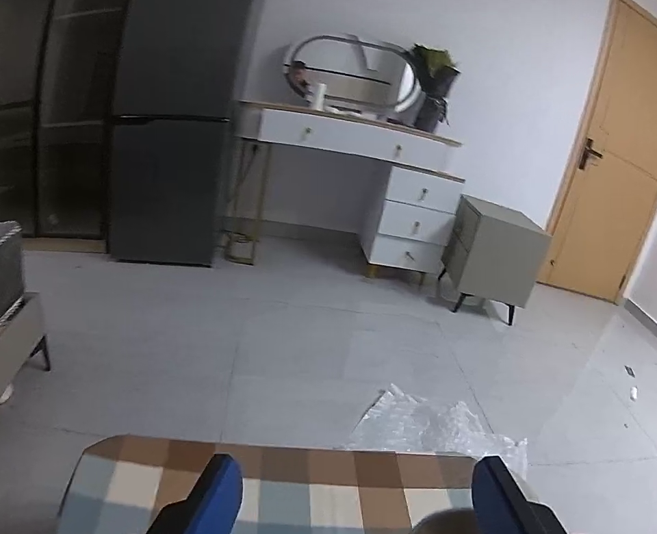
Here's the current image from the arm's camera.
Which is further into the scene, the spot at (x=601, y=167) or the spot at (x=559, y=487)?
the spot at (x=601, y=167)

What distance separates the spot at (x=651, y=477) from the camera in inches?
about 40.2 in

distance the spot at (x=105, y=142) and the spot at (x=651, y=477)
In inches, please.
about 100.0 in

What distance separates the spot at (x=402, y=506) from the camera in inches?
about 18.8 in

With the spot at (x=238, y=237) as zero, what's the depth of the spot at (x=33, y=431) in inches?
about -50.3 in

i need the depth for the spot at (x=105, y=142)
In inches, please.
about 64.4 in

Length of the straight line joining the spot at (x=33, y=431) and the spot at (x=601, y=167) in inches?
about 122.2 in

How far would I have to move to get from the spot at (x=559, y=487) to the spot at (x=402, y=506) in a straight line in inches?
about 31.7 in

